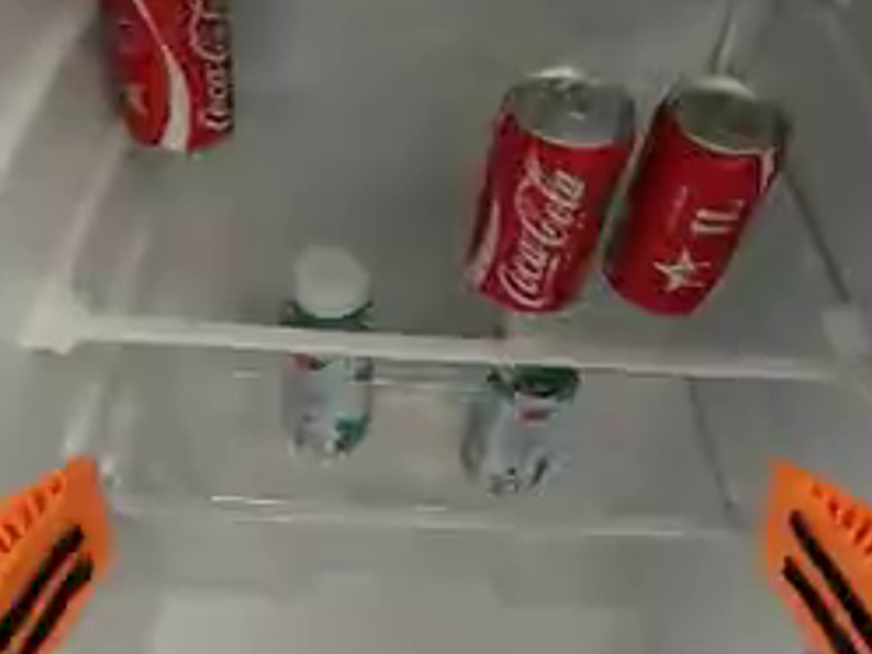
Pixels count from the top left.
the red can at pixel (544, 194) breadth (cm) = 5.5
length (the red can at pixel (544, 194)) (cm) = 11.1
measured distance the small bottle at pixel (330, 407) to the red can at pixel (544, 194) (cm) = 22.3
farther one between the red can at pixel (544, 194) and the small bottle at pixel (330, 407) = small bottle
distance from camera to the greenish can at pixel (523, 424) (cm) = 48.4
